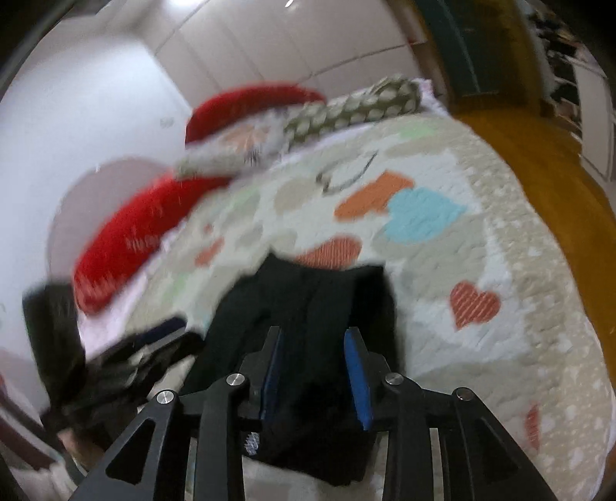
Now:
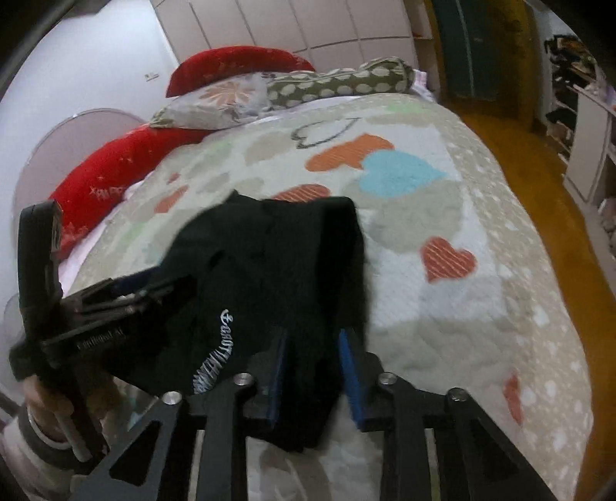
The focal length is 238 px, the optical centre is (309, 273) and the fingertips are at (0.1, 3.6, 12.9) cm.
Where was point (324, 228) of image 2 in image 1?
[357, 294]
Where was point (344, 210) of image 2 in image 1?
[373, 276]
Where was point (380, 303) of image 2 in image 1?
[414, 354]
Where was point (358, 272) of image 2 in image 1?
[389, 325]
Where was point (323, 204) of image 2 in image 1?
[354, 274]
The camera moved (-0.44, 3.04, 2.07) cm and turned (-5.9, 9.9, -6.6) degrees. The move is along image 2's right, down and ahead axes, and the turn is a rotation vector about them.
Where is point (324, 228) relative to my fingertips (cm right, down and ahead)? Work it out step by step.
Same point in image 1: (357, 294)
Lens distortion: small
Without the rotation = (357, 294) rotated by (5.9, -9.9, 6.6) degrees = (314, 272)
Disparity in y = 272 - 228 = 44 px
Pixels from centre = 272 - 273 = -1 px
Depth = (focal length · move down - pixels from centre · move ahead) / disparity = (238 · 3.04 - (-1) · 2.07) / 44 = (723.52 - (-2.07)) / 44 = 725.59 / 44 = 16.5 cm
Right of the camera = (x - centre x) · depth / focal length = (324 - 309) · 16.5 / 238 = 1.0 cm
Down from the camera = (y - centre y) · depth / focal length = (228 - 273) · 16.5 / 238 = -3.1 cm
From the fingertips = (right, down, depth) - fingertips = (1.0, -3.1, 16.5) - (0.1, 3.6, 12.9) = (0.9, -6.7, 3.6) cm
Between the fingers? no
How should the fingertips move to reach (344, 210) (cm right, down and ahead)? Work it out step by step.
Same point in image 1: (373, 276)
Lens distortion: small
Without the rotation = (373, 276) rotated by (5.9, -9.9, 6.6) degrees = (331, 257)
Disparity in y = 257 - 210 = 47 px
Pixels from centre = 257 - 273 = -16 px
Depth = (focal length · move down - pixels from centre · move ahead) / disparity = (238 · 3.04 - (-16) · 2.07) / 47 = (723.52 - (-33.12)) / 47 = 756.64 / 47 = 16.1 cm
Right of the camera ≈ 2.5 cm
Down from the camera ≈ -4.4 cm
From the fingertips = (right, down, depth) - fingertips = (2.5, -4.4, 16.1) - (0.1, 3.6, 12.9) = (2.4, -8.0, 3.2) cm
Between the fingers? no
